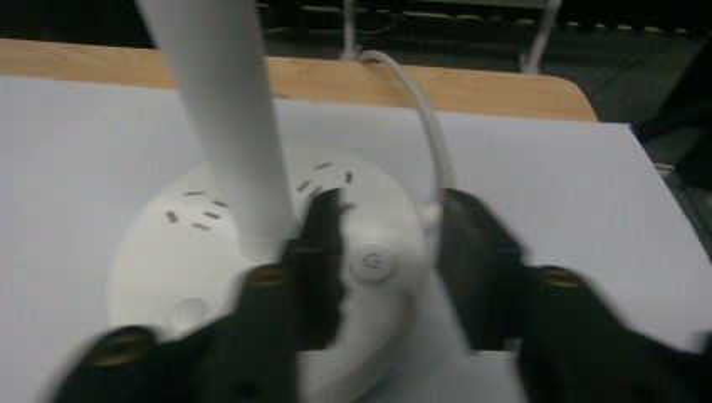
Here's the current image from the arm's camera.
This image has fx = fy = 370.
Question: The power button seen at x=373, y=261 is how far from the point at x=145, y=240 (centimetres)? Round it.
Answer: 9 cm

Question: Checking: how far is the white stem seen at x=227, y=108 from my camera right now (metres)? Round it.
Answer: 0.09 m

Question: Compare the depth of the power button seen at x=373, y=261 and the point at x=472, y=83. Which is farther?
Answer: the point at x=472, y=83

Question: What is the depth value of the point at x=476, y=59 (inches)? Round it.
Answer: 64 in

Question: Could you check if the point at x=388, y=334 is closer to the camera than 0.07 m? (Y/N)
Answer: N

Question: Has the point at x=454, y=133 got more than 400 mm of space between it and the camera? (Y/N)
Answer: N

